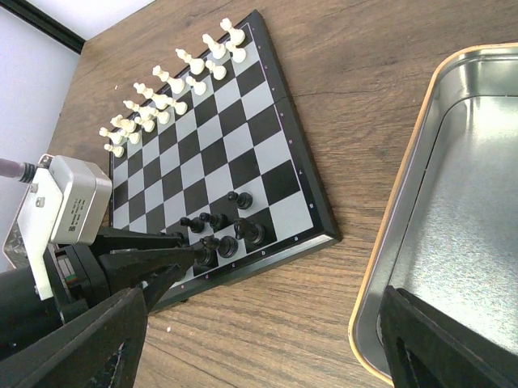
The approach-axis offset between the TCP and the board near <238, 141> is 23.3 centimeters.
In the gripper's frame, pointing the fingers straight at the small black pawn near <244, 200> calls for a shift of 1.6 centimeters to the left and 5.1 centimeters down.
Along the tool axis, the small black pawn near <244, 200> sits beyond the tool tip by 17.7 centimeters.
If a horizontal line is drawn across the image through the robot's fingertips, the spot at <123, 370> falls below it.
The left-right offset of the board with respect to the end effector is 2.4 centimeters to the left.
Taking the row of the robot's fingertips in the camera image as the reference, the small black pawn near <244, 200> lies above it.
